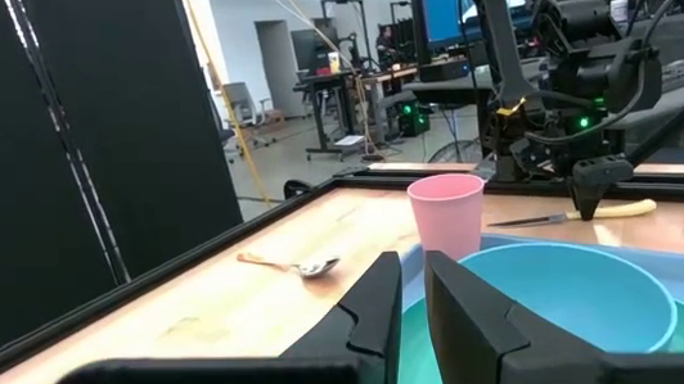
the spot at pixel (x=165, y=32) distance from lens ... 8.0 feet
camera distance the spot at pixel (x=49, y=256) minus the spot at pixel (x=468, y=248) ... 5.4 feet
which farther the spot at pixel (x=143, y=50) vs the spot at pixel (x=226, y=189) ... the spot at pixel (x=226, y=189)
